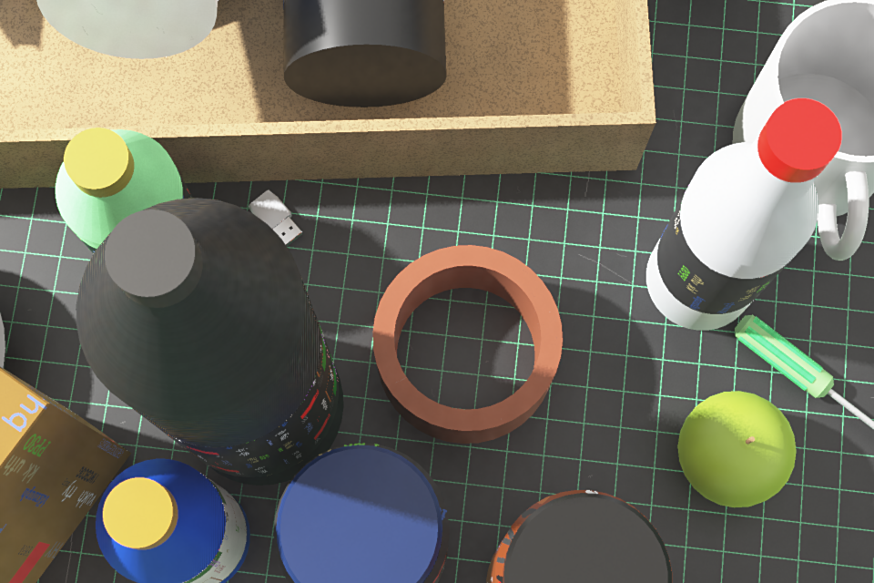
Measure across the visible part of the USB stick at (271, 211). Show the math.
True size ≈ 3.2 cm
Edges: (257, 197), (297, 237)
Size in pixels = √((297 − 257)² + (237 − 197)²) = 57 px
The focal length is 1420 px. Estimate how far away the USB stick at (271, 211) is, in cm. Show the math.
Depth = focal length × true size / size in pixels = 1420 × 3.2 / 57 = 79.7 cm
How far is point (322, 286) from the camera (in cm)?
78.8
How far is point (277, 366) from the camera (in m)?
0.537
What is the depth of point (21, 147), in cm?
73.7
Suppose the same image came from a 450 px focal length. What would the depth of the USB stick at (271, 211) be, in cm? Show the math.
Depth = focal length × true size / size in pixels = 450 × 3.2 / 57 = 25.3 cm
